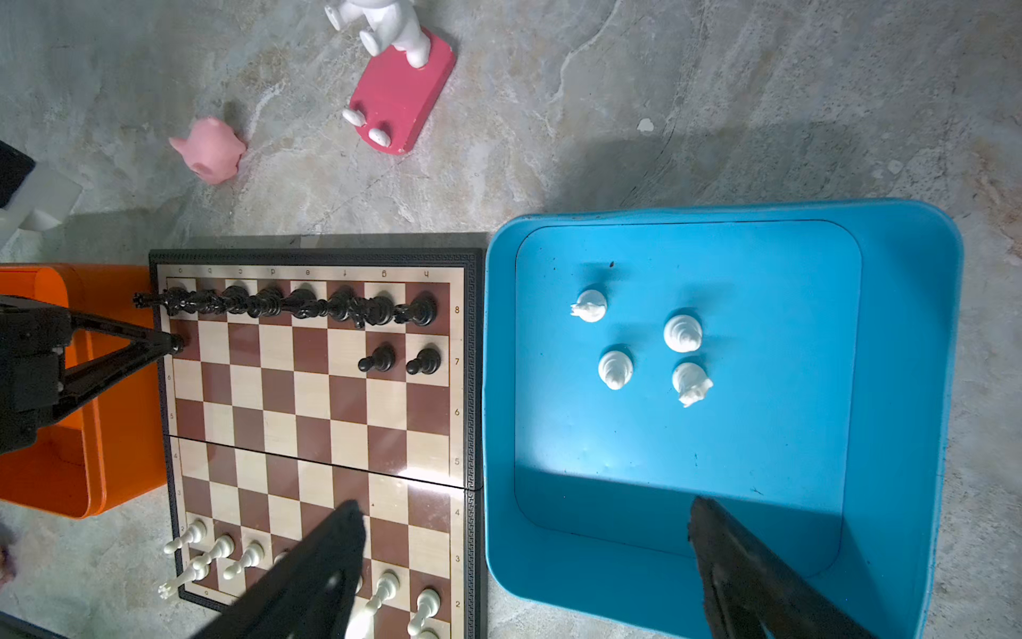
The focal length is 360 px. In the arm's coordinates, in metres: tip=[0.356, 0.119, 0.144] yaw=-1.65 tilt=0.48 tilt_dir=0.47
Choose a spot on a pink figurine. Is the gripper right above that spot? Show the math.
Pink figurine: pixel (211, 145)
Where the gripper would land: (577, 389)
Gap right in the image ≈ -0.258 m
Gap up in the image ≈ 0.153 m
Image right, in the arm's axes = (cos(yaw), sin(yaw)) = (cos(-1.65), sin(-1.65)) = (-0.079, -0.997)
Image up, in the arm's axes = (-sin(yaw), cos(yaw)) = (0.997, -0.079)
Move = gap right · image right + gap up · image up = -0.258 · (-0.079, -0.997) + 0.153 · (0.997, -0.079) = (0.173, 0.245) m
Goal = tip + move = (0.356, 0.119) + (0.173, 0.245) = (0.529, 0.364) m
Distance to move = √(0.173² + 0.245²) = 0.300 m
Lined up (within 0.02 m)? 0.300 ≥ 0.02, so no
